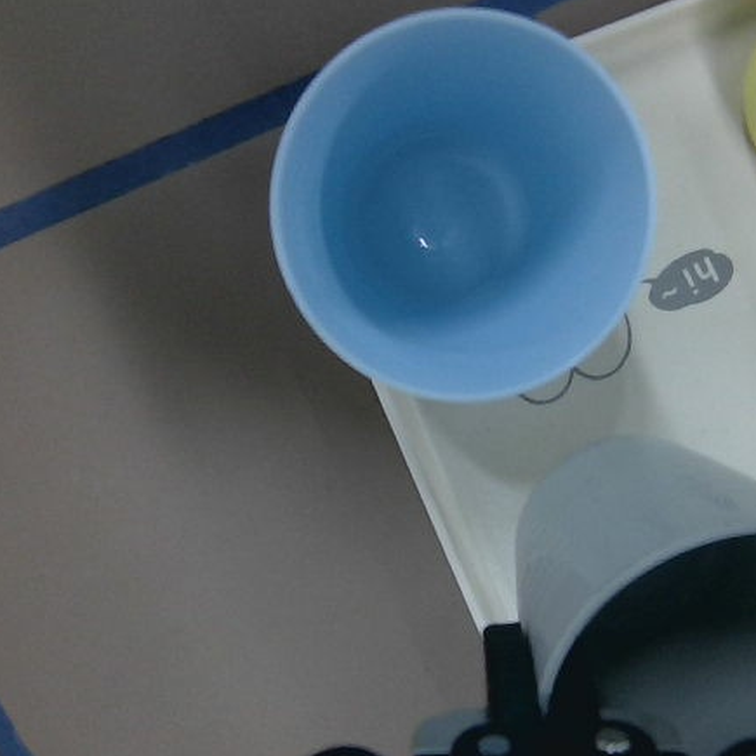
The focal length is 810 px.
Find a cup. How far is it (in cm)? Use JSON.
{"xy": [464, 192], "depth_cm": 23.3}
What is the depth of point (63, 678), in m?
0.250
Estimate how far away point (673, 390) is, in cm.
25.6
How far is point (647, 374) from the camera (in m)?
0.254
